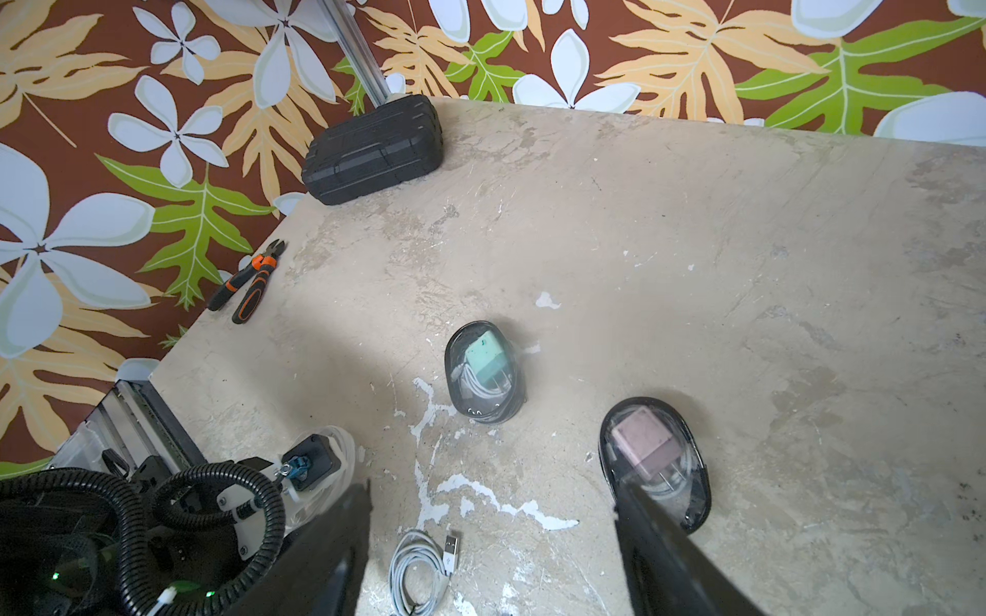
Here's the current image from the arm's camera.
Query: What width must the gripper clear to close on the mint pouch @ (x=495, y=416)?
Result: About 8.1 cm, judging by the image.
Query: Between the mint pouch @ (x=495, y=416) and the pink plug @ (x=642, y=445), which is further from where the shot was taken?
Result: That's the mint pouch.
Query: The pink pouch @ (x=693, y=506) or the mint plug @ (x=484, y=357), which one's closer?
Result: The pink pouch, I think.
